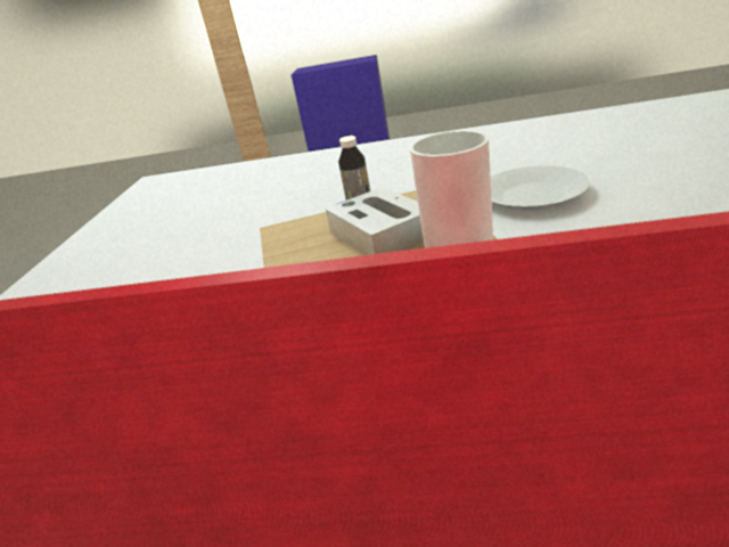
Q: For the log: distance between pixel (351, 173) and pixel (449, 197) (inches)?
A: 14.0
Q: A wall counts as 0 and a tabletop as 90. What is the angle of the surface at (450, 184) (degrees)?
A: 1
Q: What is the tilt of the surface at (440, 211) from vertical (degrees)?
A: 1
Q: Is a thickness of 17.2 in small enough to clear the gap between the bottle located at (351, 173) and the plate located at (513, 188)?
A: no
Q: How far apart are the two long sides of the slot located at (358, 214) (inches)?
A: 0.8
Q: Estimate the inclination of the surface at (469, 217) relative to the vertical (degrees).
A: 1
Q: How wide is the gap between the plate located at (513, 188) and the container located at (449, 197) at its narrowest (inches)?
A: 3.9
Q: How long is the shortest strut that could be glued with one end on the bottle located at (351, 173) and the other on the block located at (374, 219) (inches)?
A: 2.2
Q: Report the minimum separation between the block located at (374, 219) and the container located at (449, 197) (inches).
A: 1.1
